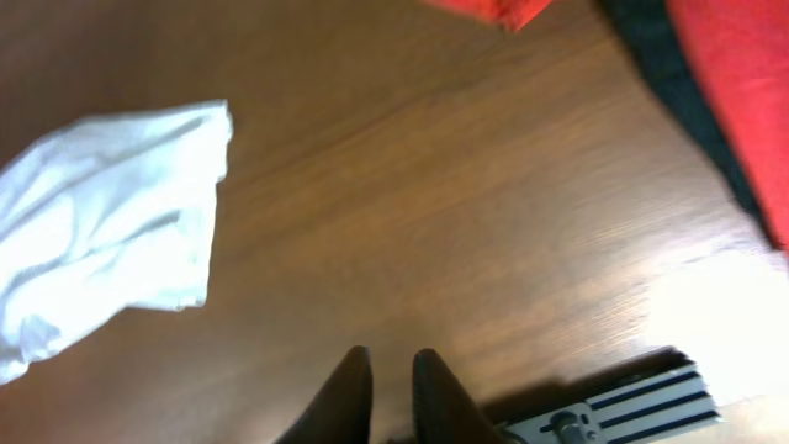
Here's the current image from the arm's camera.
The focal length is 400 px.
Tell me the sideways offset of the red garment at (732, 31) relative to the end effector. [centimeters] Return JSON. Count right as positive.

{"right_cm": 28.5}

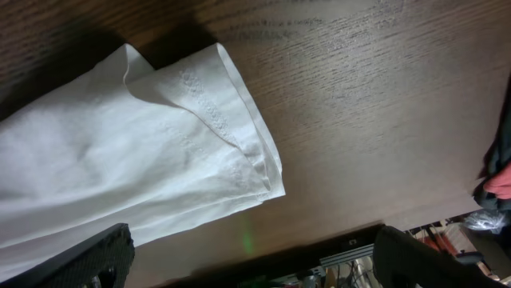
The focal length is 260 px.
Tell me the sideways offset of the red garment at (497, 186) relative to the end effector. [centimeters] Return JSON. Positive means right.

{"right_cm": 26.5}

